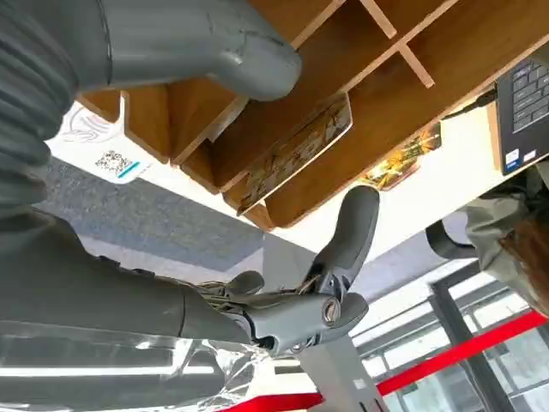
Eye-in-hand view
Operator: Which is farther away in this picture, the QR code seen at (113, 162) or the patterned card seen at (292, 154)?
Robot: The QR code is the farther one.
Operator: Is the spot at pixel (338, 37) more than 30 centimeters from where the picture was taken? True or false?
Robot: False.
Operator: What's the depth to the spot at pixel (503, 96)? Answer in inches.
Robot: Depth: 13.7 inches.
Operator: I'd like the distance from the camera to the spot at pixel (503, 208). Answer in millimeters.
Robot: Estimated at 724 millimeters.
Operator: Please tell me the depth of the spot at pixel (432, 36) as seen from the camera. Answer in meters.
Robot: The camera is 0.160 meters from the spot at pixel (432, 36).
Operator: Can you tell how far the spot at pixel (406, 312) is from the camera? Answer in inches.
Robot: Its depth is about 139.8 inches.
